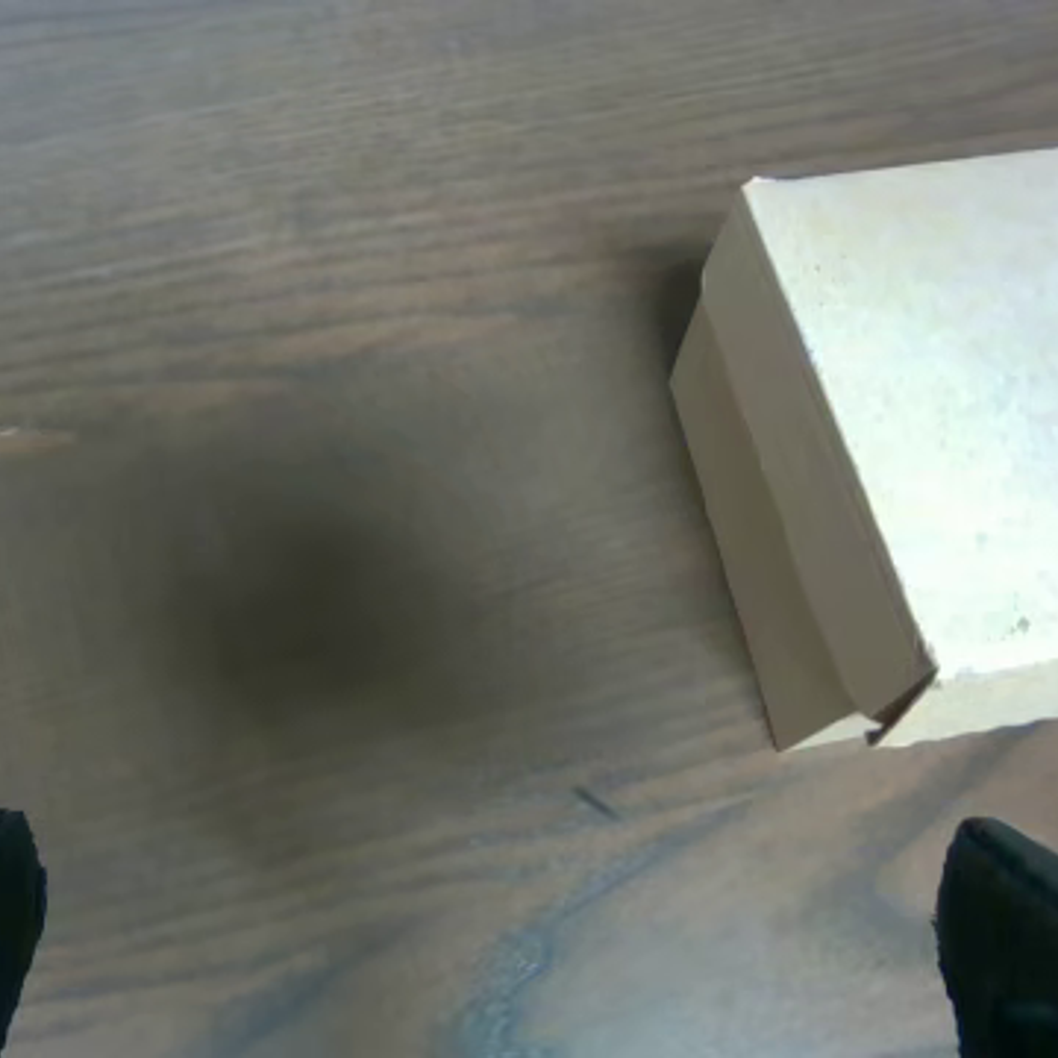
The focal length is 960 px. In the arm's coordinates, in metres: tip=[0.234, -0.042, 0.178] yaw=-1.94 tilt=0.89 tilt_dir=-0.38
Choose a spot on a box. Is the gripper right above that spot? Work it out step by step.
Box: at (1041, 371)
Spot straight below the gripper: (457, 932)
Error right in the image: about 0.136 m
Error up in the image: about 0.122 m
Image right, in the arm's axes = (cos(yaw), sin(yaw)) = (cos(-1.94), sin(-1.94)) = (-0.361, -0.933)
Image up, in the arm's axes = (-sin(yaw), cos(yaw)) = (0.933, -0.361)
Move = error right * image right + error up * image up = 0.136 * (-0.361, -0.933) + 0.122 * (0.933, -0.361) = (0.065, -0.171) m
Target = tip + move = (0.234, -0.042) + (0.065, -0.171) = (0.299, -0.213) m
Length of the move = sqrt(0.065^2 + (-0.171)^2) = 0.183 m
Lined up (within 0.02 m)? 0.183 >= 0.02, so no
